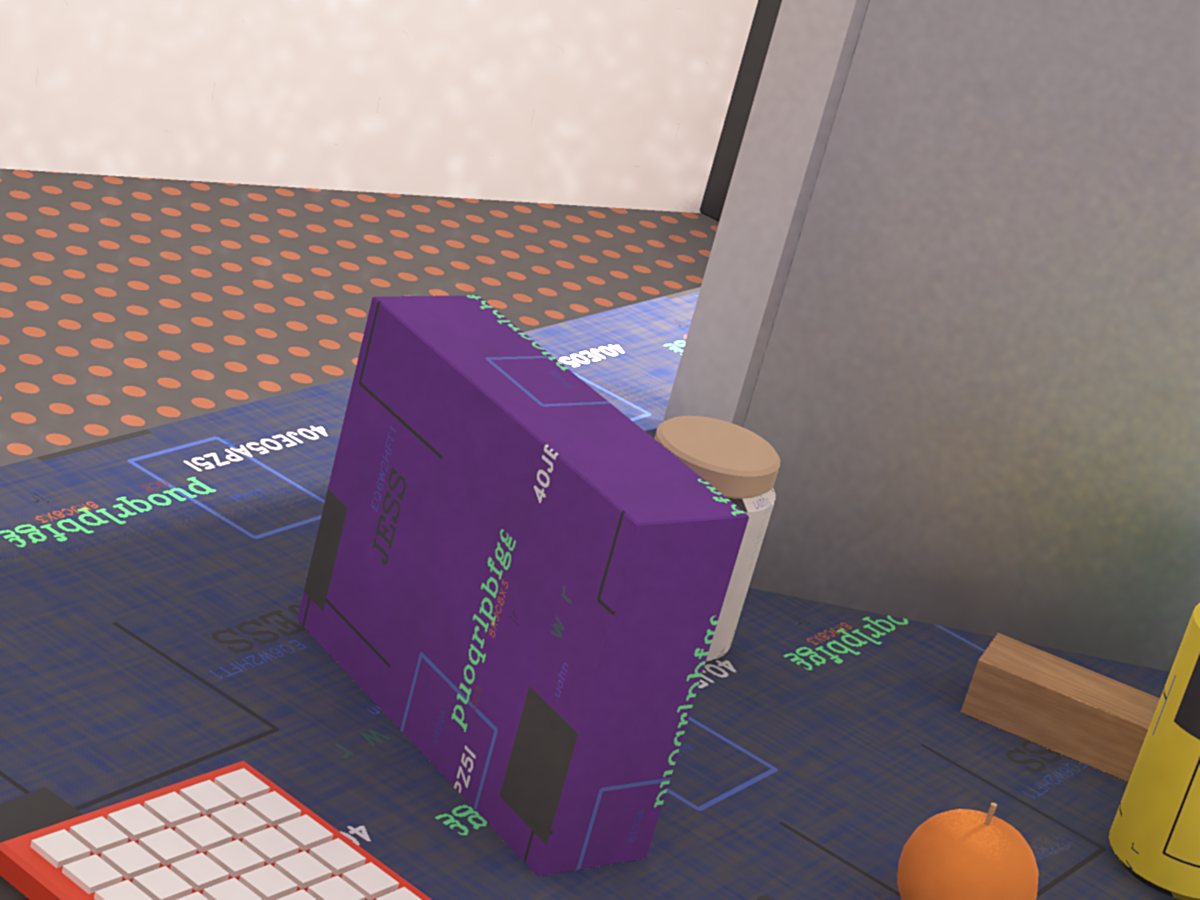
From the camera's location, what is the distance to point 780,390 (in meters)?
1.42

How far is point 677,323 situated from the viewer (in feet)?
5.88

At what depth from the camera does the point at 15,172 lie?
3.73 meters

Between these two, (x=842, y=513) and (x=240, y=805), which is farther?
(x=842, y=513)

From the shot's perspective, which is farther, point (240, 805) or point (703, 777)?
point (703, 777)

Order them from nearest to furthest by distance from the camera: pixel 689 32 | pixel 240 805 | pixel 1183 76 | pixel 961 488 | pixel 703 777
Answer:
pixel 240 805
pixel 703 777
pixel 1183 76
pixel 961 488
pixel 689 32

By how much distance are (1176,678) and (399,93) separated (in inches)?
111.19

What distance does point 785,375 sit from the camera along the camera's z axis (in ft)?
4.63

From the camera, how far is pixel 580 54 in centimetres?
406.5

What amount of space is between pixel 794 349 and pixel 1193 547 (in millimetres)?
246

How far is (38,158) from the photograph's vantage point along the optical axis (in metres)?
3.75

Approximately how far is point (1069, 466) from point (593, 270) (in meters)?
2.53

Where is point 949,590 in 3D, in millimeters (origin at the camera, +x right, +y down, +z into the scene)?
(185, 74, 1469)

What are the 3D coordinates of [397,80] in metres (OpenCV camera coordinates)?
(-0.288, -0.525, 3.946)

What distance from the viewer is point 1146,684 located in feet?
4.84

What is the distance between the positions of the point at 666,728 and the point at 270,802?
6.57 inches

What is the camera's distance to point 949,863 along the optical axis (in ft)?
3.82
